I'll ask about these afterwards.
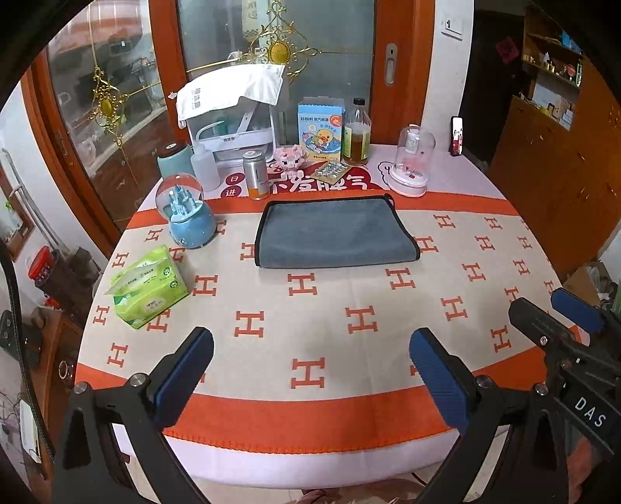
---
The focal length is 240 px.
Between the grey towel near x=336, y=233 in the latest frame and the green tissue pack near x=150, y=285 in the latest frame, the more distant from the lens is the grey towel.
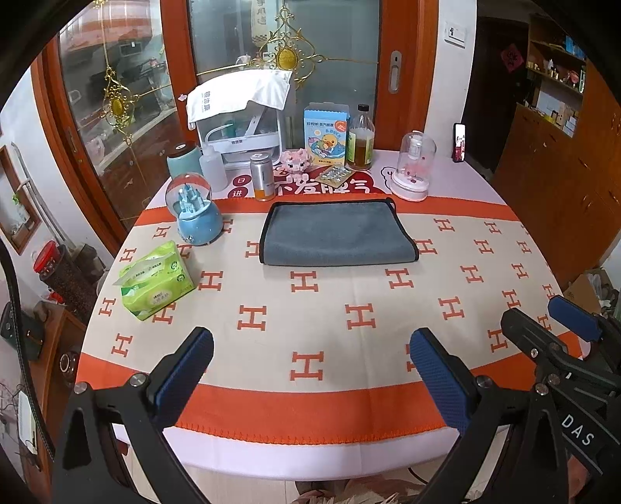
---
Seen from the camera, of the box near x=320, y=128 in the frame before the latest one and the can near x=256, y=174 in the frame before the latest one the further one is the box.
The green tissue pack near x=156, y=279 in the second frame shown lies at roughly 349 mm from the camera.
